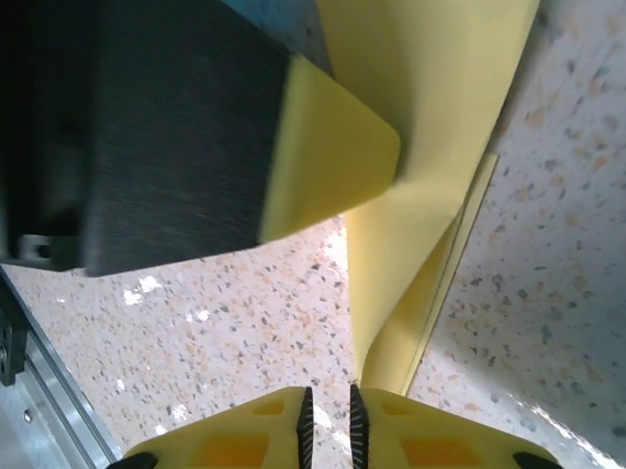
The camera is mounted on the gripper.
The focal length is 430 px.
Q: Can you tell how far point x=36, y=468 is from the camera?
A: 13.1 inches
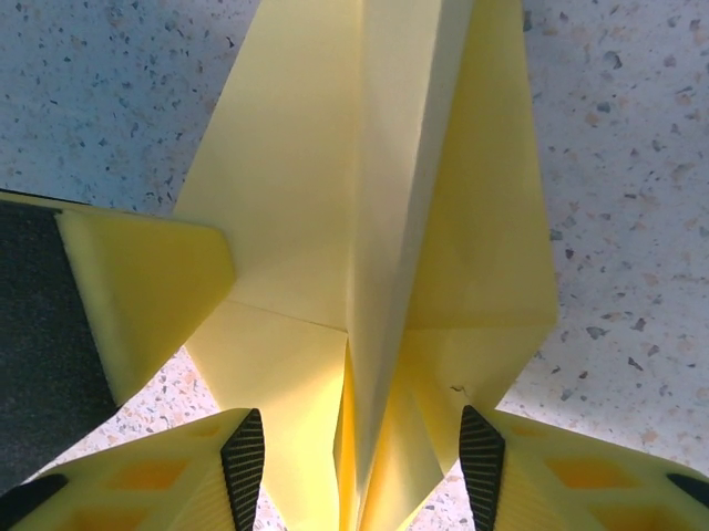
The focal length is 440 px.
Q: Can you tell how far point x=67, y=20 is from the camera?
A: 5.6 inches
